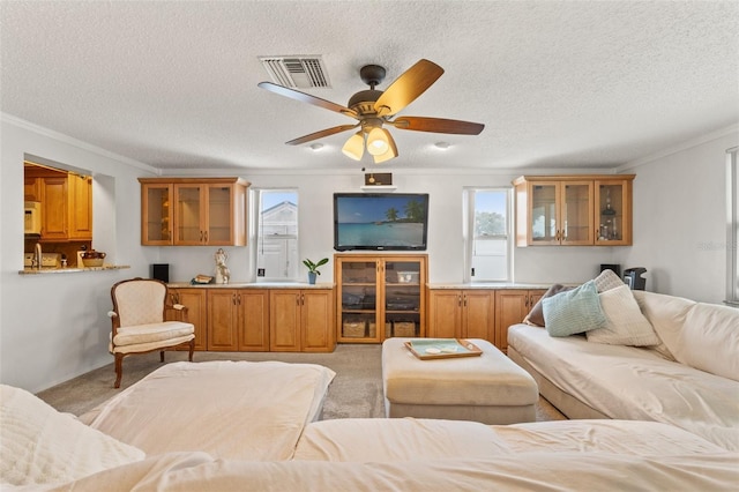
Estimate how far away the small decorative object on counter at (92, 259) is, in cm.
349.6
